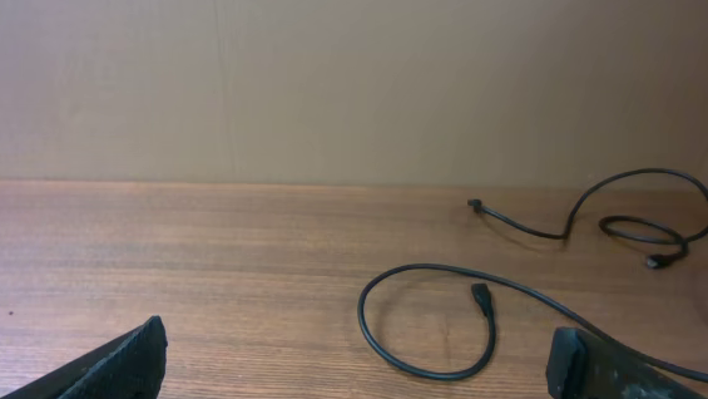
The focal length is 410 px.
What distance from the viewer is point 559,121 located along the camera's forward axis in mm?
580

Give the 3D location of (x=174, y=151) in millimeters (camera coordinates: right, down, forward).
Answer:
(-279, -75, 637)

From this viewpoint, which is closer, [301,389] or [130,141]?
[301,389]

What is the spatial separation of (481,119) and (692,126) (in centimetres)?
30.5

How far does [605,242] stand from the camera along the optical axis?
0.48 metres

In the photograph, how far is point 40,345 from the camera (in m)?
0.34

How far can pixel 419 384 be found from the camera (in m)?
0.30

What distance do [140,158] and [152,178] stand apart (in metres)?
0.04

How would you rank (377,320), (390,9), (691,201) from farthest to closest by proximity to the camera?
1. (691,201)
2. (390,9)
3. (377,320)

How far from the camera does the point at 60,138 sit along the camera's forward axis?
63.9 centimetres

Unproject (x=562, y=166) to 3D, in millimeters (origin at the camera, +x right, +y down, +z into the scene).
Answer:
(318, -51, 610)

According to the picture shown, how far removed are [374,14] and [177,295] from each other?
1.358 feet

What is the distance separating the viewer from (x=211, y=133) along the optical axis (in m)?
0.62

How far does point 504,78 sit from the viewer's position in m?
0.56

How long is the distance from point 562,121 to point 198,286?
52.8cm

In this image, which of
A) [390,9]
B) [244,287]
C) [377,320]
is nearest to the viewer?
[377,320]

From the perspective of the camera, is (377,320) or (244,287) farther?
(244,287)

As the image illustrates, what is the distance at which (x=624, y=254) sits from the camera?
459 millimetres

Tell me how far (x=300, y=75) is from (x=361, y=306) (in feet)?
1.16

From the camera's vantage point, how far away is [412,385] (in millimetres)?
304

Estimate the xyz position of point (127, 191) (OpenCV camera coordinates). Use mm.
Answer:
(-348, -13, 629)

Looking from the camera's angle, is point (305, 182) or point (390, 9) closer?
point (390, 9)

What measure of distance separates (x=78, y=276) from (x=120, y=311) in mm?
91
